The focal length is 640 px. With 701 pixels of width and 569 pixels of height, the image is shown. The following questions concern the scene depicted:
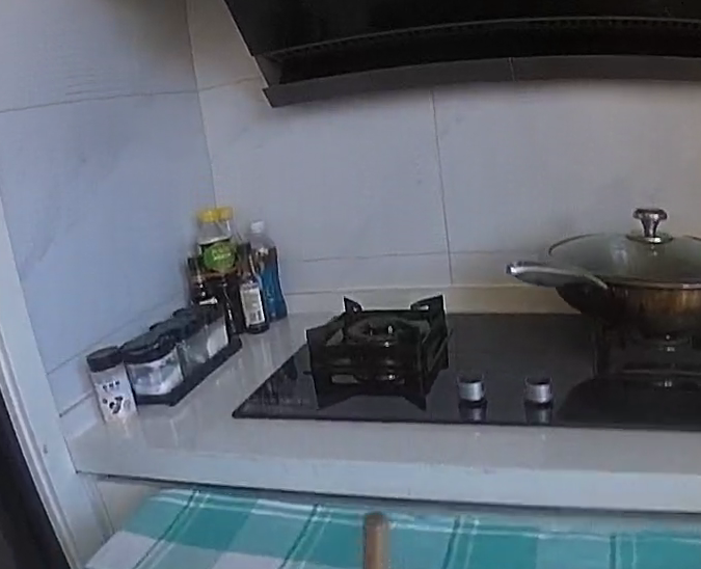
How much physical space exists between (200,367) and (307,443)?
35.3 centimetres

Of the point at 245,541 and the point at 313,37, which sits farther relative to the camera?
the point at 313,37

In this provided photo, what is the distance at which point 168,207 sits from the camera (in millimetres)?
1181

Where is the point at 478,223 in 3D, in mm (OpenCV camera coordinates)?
(237, -119, 1190)

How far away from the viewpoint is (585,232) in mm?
1127

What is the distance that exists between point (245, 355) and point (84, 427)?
320 mm

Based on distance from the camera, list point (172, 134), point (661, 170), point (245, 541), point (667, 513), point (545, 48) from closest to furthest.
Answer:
point (667, 513)
point (245, 541)
point (545, 48)
point (661, 170)
point (172, 134)

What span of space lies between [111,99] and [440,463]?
81.2cm

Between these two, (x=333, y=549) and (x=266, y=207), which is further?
(x=266, y=207)

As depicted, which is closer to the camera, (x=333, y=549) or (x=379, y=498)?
(x=333, y=549)

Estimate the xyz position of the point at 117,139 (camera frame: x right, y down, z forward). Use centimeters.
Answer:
(-39.6, -26.6, 104.2)

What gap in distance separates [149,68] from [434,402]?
0.811 metres

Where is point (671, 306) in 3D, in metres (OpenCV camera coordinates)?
(0.402, 0.012, 0.736)

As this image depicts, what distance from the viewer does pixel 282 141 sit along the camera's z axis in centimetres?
126.4

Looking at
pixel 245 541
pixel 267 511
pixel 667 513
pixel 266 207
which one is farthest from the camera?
pixel 266 207

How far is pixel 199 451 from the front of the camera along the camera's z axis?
2.612 feet

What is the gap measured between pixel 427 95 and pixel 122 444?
2.625 ft

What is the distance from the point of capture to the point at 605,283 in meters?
0.745

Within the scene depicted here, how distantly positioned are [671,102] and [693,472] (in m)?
0.712

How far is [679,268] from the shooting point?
75.6 centimetres

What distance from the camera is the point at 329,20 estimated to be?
3.326 feet

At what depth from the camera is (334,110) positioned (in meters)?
1.216

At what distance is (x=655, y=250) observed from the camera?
2.650ft
